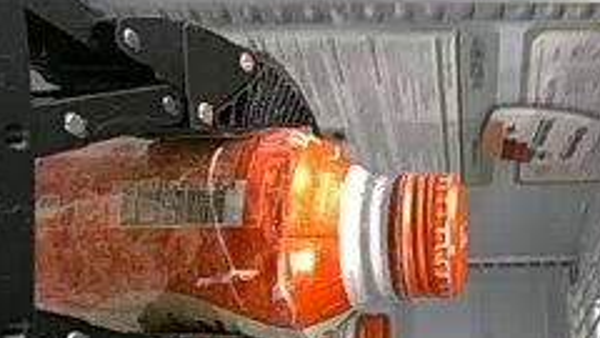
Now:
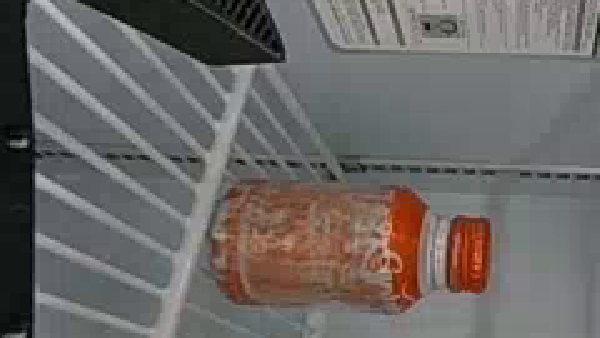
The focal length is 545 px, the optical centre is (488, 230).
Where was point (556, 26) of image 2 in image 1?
[430, 163]
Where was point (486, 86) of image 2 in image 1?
hidden
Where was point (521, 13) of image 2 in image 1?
[403, 158]
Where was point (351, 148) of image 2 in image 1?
hidden
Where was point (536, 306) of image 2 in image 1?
out of view
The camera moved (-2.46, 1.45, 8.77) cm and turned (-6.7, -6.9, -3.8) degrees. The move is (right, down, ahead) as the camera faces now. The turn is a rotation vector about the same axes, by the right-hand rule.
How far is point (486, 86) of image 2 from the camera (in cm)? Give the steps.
In image 1: hidden, so can't triangulate
Depth ≈ 31.9 cm
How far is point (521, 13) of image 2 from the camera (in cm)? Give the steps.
In image 1: (403, 158)
Lens distortion: small
With the camera's turn undone = (403, 158) rotated by (6.7, 6.9, 3.8) degrees = (475, 90)
Shift in y = 90 - 13 = 77 px
Pixels from centre = 90 - 230 = -140 px
Depth = (focal length · move down - pixels from centre · move ahead) / shift = (545 · 1.45 - (-140) · 8.77) / 77 = (790.25 - (-1227.8)) / 77 = 2018.05 / 77 = 26.2 cm
